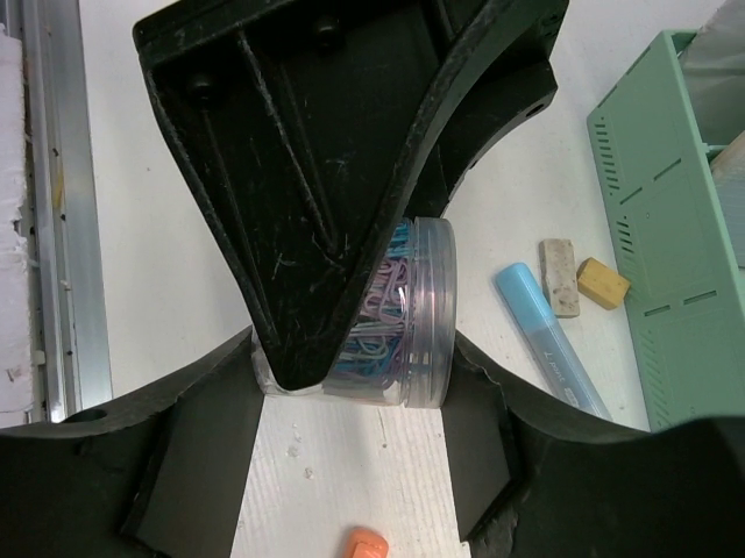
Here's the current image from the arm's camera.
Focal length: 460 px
To move the yellow eraser at (598, 281) onto the spot of the orange-capped highlighter at (368, 539) by the shortest path, which way does it go in the image, right or left? -> left
If the grey eraser at (557, 252) were knocked straight sideways toward the farther of the photo's left and right edges, which edge would it head for, left or right? -> left
After the orange-capped highlighter at (368, 539) and the yellow eraser at (598, 281) trade places, the orange-capped highlighter at (368, 539) ends up on which side of where it started in the image, right or left? -> right
Which way, right or left, should a helper shove the blue highlighter at (570, 383), as seen by the camera, so the gap between it and the gripper shrinks? -> left
If the items were numbered upward starting from the bottom of the picture, which of the grey eraser at (557, 252) or the blue highlighter at (570, 383) gets the smaller number? -> the blue highlighter
